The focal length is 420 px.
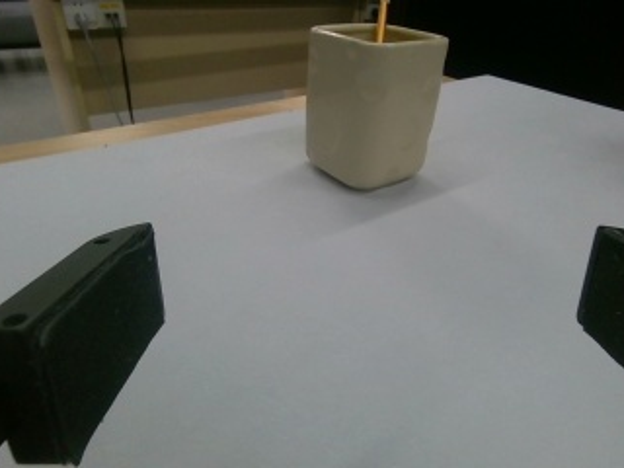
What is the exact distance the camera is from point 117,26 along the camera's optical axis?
136.4 cm

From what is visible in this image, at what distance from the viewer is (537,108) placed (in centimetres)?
52.9

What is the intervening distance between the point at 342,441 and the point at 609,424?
112 millimetres

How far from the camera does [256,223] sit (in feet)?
0.938

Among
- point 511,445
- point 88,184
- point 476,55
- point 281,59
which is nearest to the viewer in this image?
point 511,445

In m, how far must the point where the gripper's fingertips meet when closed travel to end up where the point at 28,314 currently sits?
0.075

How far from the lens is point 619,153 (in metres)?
0.417

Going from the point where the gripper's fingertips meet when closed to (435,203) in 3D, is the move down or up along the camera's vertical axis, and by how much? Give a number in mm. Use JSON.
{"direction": "up", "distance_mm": 29}

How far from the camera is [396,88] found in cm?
28.3

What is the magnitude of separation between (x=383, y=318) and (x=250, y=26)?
1.622m

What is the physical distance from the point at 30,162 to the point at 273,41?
1.499m

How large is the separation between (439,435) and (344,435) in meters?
0.038

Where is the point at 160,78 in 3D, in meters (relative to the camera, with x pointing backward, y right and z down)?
(-1.517, -0.539, -0.555)

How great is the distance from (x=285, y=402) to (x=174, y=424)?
0.044 metres

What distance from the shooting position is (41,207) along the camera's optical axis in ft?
0.958

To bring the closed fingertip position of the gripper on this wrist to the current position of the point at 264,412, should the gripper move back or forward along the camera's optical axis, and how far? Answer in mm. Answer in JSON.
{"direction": "forward", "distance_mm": 60}

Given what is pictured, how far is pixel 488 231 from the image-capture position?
0.289 meters

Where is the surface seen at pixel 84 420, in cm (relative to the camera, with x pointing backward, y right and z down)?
(-6.7, -3.6, 2.9)

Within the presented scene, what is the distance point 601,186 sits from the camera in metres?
0.353

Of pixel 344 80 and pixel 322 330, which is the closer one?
pixel 322 330

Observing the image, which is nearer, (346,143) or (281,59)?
(346,143)

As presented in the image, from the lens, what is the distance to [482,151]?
40.6 cm

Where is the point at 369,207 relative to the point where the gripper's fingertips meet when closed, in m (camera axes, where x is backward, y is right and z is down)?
(-0.196, 0.028, -0.026)

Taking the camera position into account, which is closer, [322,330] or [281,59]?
[322,330]

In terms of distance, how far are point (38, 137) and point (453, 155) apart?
7.660ft

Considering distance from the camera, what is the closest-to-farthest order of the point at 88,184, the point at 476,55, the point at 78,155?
the point at 88,184 → the point at 78,155 → the point at 476,55

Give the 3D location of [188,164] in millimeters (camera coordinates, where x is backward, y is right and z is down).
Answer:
(-355, -103, -58)
